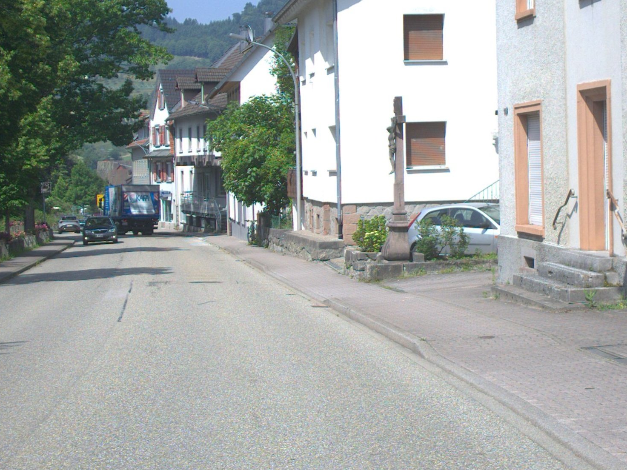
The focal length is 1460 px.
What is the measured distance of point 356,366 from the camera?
586 inches

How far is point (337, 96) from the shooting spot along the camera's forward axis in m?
43.4

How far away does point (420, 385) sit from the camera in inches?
519

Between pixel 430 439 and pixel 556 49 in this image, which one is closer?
pixel 430 439

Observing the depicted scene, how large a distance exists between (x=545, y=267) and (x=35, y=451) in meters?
16.3

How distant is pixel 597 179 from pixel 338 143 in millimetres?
21971

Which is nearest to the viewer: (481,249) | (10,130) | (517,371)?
(517,371)

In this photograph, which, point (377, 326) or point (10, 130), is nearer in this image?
point (377, 326)

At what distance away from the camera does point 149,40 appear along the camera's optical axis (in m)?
79.0

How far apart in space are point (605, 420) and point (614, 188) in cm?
1167

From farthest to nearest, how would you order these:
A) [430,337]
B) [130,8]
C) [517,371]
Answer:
[130,8], [430,337], [517,371]

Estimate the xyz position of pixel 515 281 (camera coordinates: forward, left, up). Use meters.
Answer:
(26.57, -3.67, -0.84)

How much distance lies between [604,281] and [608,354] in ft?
17.6

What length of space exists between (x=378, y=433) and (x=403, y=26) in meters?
30.8

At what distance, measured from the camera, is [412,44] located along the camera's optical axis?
40.2 metres

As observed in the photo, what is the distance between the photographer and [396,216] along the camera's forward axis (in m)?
33.7

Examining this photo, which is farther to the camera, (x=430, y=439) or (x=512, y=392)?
(x=512, y=392)

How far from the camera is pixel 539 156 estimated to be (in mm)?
25449

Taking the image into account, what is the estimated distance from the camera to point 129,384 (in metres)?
13.2

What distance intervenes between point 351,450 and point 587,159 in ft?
45.0

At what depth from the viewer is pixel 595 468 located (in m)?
8.88

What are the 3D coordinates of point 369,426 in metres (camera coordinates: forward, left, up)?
(10.57, -0.40, -1.38)

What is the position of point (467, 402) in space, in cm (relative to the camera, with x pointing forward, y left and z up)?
(1199, -126, -137)
